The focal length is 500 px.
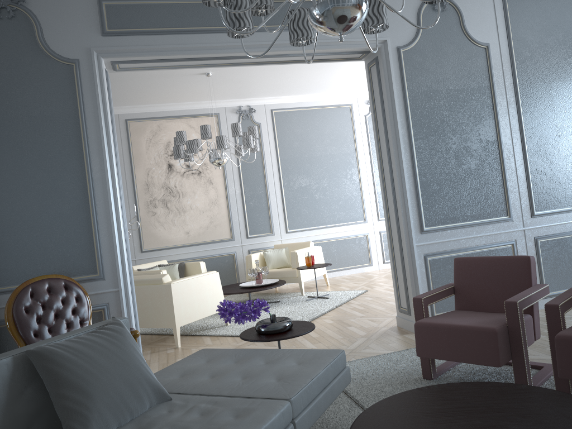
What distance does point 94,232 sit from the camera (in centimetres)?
319

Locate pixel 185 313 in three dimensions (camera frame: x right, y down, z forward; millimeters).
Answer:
(-886, 943, 4355)

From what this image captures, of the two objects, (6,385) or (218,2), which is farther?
(218,2)

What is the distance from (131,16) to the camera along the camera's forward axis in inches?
131

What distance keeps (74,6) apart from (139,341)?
88.5 inches

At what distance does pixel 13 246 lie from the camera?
3.08 metres

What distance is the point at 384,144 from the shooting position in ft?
12.8

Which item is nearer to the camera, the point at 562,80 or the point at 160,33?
the point at 160,33

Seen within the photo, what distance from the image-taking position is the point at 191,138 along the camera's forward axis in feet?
22.9

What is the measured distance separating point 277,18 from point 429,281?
225 cm

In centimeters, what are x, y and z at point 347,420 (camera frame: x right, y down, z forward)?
(29, 101, 233)

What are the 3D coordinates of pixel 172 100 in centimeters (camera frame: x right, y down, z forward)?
(-154, -143, 674)

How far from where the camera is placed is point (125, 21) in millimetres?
3312

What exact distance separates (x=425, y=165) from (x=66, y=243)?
261 centimetres

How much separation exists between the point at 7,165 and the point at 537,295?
316 centimetres

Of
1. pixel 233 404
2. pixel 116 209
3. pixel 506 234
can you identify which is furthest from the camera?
pixel 506 234

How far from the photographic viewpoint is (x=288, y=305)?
5.50 m

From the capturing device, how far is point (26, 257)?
3.10 m

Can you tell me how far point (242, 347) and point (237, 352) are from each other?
1.61 metres

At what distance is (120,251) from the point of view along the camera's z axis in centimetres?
325

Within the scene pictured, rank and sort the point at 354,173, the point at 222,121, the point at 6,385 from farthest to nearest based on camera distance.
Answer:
the point at 354,173
the point at 222,121
the point at 6,385

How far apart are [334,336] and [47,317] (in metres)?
2.12

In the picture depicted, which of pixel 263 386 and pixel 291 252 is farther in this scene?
pixel 291 252
